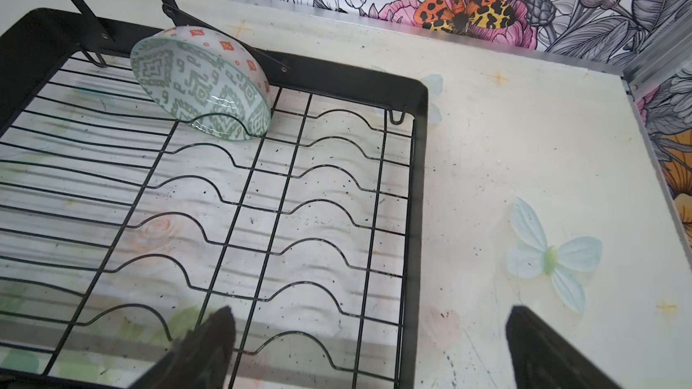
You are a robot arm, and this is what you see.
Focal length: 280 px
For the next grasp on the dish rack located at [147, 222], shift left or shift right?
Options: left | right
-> left
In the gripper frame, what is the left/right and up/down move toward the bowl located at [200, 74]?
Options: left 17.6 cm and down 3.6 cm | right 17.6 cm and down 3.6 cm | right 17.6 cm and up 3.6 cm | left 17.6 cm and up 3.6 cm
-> left 17.6 cm and up 3.6 cm
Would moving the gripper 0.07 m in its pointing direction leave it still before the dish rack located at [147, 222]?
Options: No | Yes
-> Yes
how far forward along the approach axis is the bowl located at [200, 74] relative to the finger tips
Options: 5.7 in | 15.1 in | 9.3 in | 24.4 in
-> 9.3 in
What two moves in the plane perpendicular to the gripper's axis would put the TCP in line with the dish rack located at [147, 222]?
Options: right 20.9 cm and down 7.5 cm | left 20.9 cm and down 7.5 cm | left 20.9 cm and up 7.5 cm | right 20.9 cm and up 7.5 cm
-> left 20.9 cm and down 7.5 cm
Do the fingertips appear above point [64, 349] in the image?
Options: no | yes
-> yes
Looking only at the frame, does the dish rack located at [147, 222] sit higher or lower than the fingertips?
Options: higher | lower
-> higher
